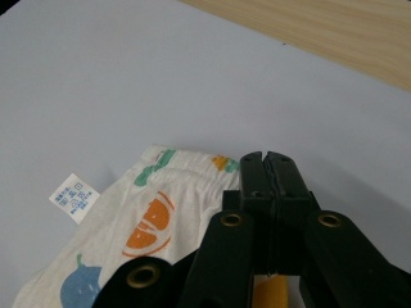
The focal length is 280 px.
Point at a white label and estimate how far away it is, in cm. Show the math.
Pixel: (74, 195)
Opposite edges: (63, 210), (86, 184)
Apparent size = sqrt((86 - 63)^2 + (210 - 184)^2) = 35 px
Actual size ≈ 2.3 cm
Depth = focal length * actual size / apparent size = 280 * 2.3 / 35 = 18.4 cm
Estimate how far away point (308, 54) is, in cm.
19.8
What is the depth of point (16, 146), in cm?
24.1
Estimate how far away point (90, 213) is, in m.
0.156
